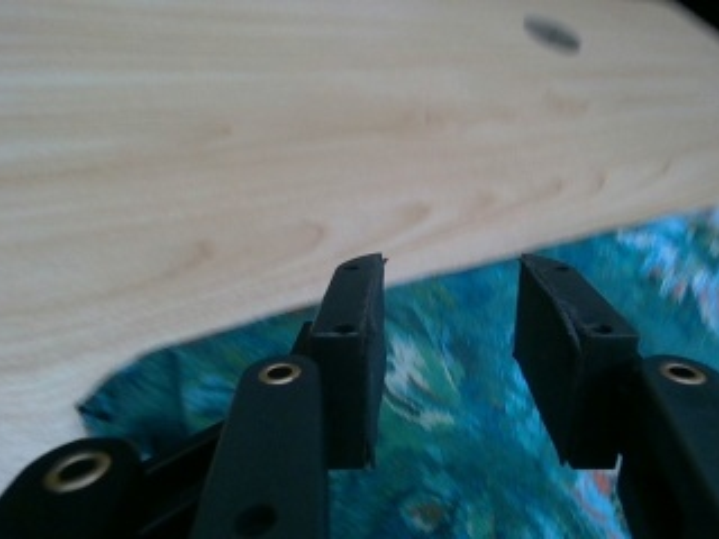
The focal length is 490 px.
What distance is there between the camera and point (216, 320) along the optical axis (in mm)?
158

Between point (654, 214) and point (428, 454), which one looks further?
point (654, 214)

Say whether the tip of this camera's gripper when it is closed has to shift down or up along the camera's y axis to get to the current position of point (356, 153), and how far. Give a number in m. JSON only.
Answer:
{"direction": "up", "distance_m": 0.061}

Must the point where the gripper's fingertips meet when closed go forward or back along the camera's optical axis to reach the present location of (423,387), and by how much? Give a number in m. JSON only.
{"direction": "forward", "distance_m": 0.035}

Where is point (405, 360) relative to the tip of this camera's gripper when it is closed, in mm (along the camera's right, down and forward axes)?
(-6, 21, 40)

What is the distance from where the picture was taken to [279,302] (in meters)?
0.167

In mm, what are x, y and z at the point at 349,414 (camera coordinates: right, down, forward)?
(-1, 23, 77)

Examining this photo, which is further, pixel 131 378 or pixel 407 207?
pixel 407 207

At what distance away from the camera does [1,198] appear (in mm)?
171

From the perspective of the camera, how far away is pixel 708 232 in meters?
0.231

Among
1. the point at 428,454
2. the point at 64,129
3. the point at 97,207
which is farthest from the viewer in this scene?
the point at 64,129

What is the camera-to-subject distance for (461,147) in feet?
0.814

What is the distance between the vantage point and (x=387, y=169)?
22.3 centimetres

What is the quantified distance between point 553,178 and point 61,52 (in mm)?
238

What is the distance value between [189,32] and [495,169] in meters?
0.172

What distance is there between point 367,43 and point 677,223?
202 mm

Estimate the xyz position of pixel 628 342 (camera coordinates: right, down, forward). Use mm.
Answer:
(40, 11, 69)

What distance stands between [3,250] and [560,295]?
0.163 m

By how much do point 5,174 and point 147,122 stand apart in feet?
0.177

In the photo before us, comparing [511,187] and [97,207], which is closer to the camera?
[97,207]

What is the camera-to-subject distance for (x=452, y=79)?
0.948ft

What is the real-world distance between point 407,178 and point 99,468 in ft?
0.603

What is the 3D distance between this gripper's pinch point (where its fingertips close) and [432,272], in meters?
0.078

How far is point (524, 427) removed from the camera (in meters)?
0.146

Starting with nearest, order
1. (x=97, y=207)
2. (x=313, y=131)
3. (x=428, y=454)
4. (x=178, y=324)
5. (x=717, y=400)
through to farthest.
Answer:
(x=717, y=400) < (x=428, y=454) < (x=178, y=324) < (x=97, y=207) < (x=313, y=131)

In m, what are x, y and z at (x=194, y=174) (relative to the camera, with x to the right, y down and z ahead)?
(-0.064, -0.037, 0.196)

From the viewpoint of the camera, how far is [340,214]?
19.9cm
